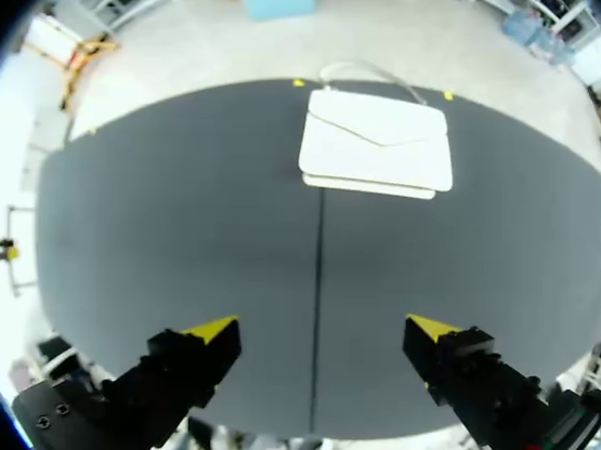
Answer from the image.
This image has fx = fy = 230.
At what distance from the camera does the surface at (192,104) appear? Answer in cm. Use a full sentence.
The camera sees the surface at (192,104) at a depth of 35.8 centimetres.
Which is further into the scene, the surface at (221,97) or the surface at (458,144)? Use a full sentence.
Of the surface at (221,97) and the surface at (458,144), the camera is farther from the surface at (221,97).
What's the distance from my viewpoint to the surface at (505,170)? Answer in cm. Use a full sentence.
In camera coordinates, the surface at (505,170) has a depth of 29.1 centimetres.
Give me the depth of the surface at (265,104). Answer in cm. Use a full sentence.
The camera is separated from the surface at (265,104) by 34.1 centimetres.
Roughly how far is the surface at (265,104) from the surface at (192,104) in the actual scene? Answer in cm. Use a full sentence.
The 3D distance between the surface at (265,104) and the surface at (192,104) comes to 15.2 centimetres.
